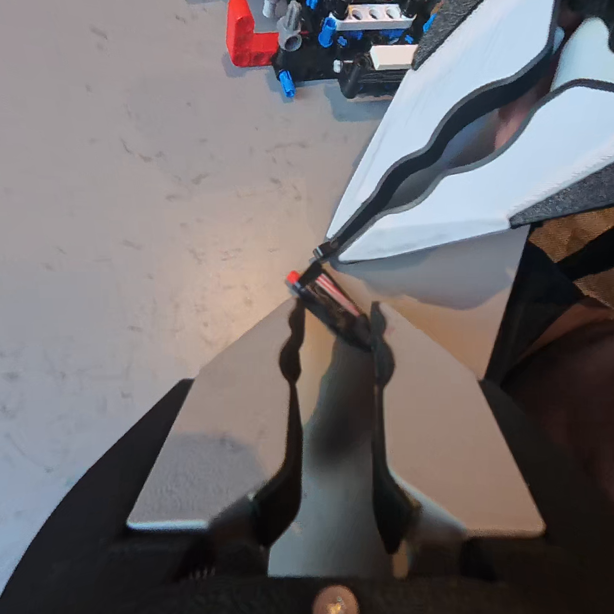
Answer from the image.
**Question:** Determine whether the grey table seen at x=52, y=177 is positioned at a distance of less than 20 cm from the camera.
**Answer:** yes

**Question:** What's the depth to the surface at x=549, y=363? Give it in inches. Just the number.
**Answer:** 10

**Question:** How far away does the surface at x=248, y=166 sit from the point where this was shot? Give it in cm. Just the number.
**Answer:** 16

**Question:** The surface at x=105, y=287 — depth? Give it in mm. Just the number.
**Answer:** 142

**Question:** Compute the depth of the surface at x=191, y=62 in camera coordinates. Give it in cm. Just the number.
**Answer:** 17

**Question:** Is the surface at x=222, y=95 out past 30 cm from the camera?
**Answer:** no

